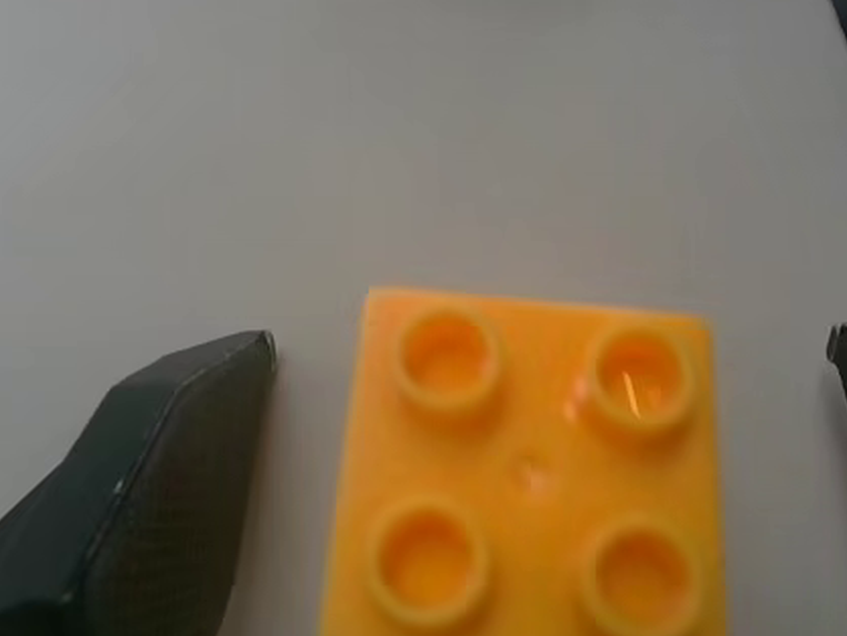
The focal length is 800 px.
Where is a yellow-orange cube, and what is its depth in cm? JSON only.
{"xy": [525, 491], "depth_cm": 7.1}
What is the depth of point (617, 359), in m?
0.078
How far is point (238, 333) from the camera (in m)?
0.104
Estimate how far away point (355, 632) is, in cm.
6.6
